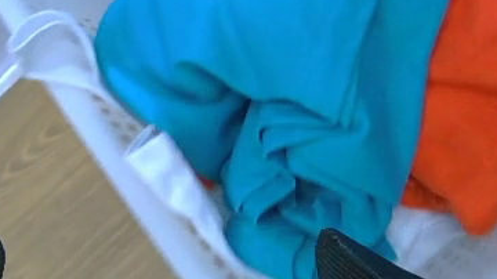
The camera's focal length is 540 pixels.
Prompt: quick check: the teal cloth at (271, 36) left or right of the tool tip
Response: right

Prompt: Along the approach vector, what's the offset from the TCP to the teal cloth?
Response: 117mm

